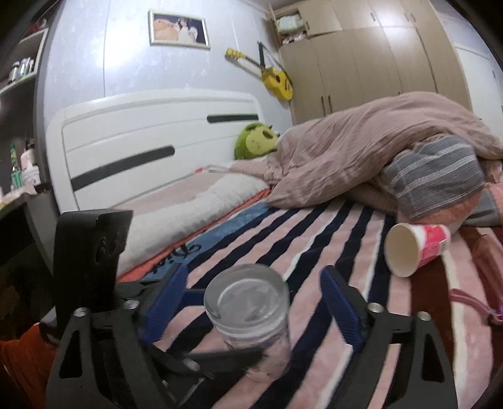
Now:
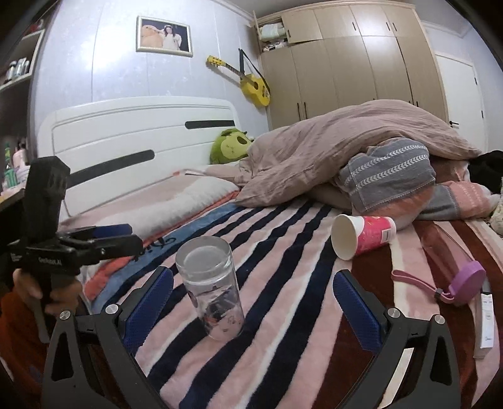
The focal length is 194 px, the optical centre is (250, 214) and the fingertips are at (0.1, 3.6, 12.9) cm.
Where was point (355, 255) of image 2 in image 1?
[415, 272]
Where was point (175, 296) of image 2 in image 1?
[202, 323]
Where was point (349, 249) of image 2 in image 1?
[409, 265]
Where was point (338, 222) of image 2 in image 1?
[395, 232]
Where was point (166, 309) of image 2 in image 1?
[192, 339]
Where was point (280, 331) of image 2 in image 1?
[336, 371]
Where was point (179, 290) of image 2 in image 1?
[207, 318]
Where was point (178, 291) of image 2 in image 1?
[206, 319]
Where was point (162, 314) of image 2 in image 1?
[189, 345]
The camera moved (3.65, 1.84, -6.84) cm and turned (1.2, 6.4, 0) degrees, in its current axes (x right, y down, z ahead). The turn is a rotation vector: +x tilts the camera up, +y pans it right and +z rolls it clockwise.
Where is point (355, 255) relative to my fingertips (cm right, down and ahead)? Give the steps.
In image 1: (415, 272)
Lens distortion: too large to triangulate
Depth ≈ 30.8 cm
Right of the camera ≈ 19.0 cm
Down from the camera ≈ 7.5 cm
From the fingertips = (right, down, depth) - fingertips = (19.0, 7.5, 30.8) - (0.1, 3.6, 12.9) = (18.9, 3.9, 17.9) cm
Would closing now pinch that exact spot? no
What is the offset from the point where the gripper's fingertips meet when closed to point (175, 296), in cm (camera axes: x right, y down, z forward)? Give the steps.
In image 1: (202, 323)
Lens distortion: too large to triangulate
Depth ≈ 29.0 cm
Right of the camera ≈ -12.8 cm
Down from the camera ≈ 13.9 cm
From the fingertips = (right, down, depth) - fingertips = (-12.8, 13.9, 29.0) - (0.1, 3.6, 12.9) = (-12.9, 10.3, 16.1) cm
Would closing now pinch that exact spot? no
